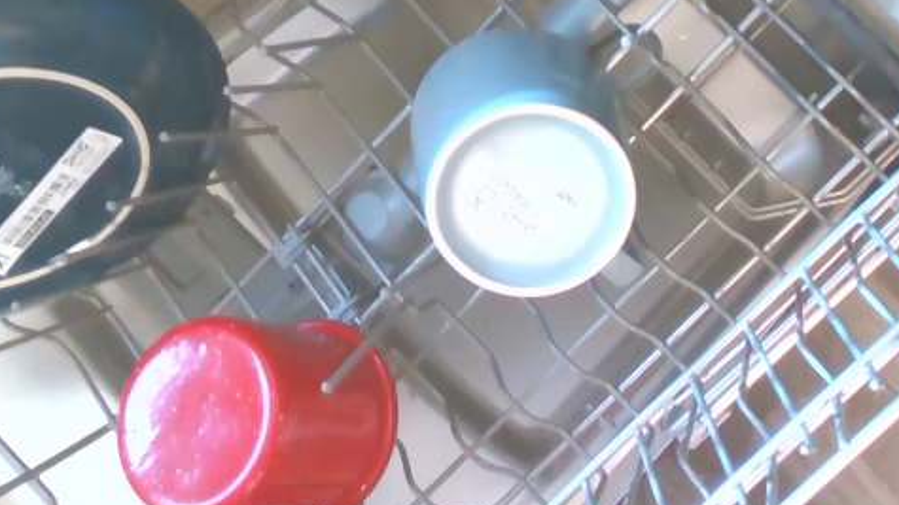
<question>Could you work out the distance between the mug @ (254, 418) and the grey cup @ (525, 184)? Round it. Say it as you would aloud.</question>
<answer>fourteen centimetres</answer>
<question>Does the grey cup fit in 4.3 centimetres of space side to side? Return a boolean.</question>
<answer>false</answer>
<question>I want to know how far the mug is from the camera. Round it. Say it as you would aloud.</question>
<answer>forty-four centimetres</answer>
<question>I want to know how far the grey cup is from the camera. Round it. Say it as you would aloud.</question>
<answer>forty-three centimetres</answer>
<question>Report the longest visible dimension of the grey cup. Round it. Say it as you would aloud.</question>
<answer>eleven centimetres</answer>
